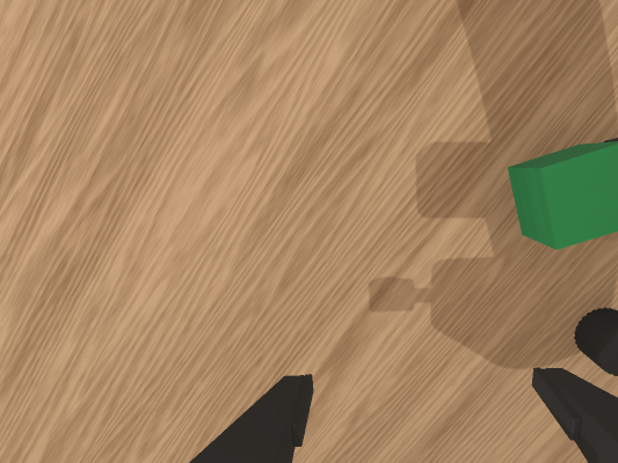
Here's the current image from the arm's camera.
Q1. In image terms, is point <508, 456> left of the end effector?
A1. no

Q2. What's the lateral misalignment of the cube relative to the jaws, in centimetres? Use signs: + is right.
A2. 10.4

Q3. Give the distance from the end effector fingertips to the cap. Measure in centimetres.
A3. 21.7

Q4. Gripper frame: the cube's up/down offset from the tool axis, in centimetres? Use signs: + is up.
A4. 4.6

